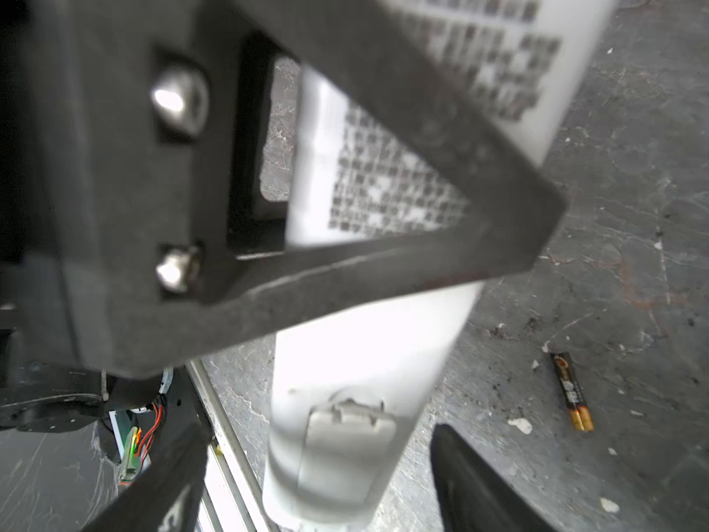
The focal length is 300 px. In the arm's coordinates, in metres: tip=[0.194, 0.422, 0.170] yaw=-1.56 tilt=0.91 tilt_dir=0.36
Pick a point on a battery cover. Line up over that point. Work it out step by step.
Battery cover: pixel (345, 447)
Where the gripper would land: (317, 437)
Gap right in the image ≈ 0.010 m
Gap up in the image ≈ -0.002 m
Image right, in the arm's axes = (cos(yaw), sin(yaw)) = (cos(-1.56), sin(-1.56)) = (0.011, -1.000)
Image up, in the arm's axes = (-sin(yaw), cos(yaw)) = (1.000, 0.011)
Move = gap right * image right + gap up * image up = 0.010 * (0.011, -1.000) + (-0.002) * (1.000, 0.011) = (-0.002, -0.010) m
Goal = tip + move = (0.194, 0.422) + (-0.002, -0.010) = (0.192, 0.412) m
Length of the move = sqrt((-0.002)^2 + (-0.010)^2) = 0.010 m
Lined up already (within 0.02 m)? 0.010 < 0.02, so yes
